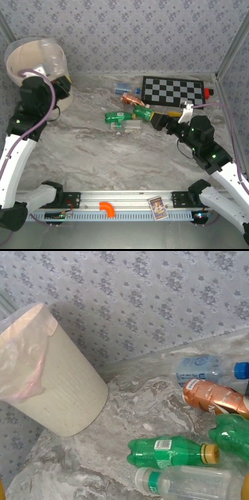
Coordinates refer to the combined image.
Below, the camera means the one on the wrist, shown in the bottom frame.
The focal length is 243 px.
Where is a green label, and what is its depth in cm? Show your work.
Position in the image: (154, 482)
Edges: (153, 492), (154, 471)
Size in the image = √((154 - 153)² + (492 - 471)²) = 21 px
Real size ≈ 3.3 cm
Depth = focal length · real size / size in the image = 243 · 3.3 / 21 = 38.2 cm
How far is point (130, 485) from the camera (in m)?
0.468
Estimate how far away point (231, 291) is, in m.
0.534
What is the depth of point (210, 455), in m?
0.364
